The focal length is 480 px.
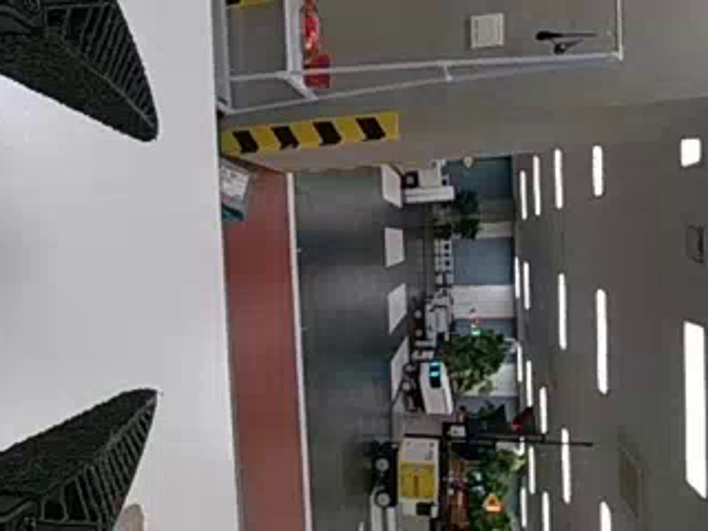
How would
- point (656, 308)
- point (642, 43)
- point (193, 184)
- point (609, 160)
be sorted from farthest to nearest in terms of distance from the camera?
point (609, 160)
point (656, 308)
point (642, 43)
point (193, 184)

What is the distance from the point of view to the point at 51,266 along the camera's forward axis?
0.891 ft

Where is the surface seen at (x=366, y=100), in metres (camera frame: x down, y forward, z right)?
(-0.682, 1.977, 0.049)

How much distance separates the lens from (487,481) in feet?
36.629

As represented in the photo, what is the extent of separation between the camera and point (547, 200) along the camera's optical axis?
8.648 metres

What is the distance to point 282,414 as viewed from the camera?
2921 mm

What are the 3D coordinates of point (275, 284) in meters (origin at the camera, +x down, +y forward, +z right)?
(0.113, 2.895, -0.476)

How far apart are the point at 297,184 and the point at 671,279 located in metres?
3.118

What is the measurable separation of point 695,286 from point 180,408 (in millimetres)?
4070

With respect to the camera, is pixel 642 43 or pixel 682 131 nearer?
pixel 642 43

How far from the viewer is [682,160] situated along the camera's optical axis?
11.708 ft

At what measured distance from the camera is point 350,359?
14.894ft

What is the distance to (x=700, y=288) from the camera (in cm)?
344.5

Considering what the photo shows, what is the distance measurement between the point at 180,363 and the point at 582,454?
7770 millimetres

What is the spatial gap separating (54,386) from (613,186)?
19.683 feet

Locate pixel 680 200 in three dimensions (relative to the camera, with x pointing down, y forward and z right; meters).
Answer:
(-0.509, 3.714, 2.535)

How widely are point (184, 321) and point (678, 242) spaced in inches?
169.89

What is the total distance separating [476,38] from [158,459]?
6.305ft

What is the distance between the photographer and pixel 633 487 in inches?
188.28

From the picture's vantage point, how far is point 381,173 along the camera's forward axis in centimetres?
657.9

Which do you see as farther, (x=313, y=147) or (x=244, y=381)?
(x=244, y=381)

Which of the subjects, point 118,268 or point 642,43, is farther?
point 642,43

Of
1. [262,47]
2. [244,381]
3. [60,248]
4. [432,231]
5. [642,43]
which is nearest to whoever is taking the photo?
[60,248]
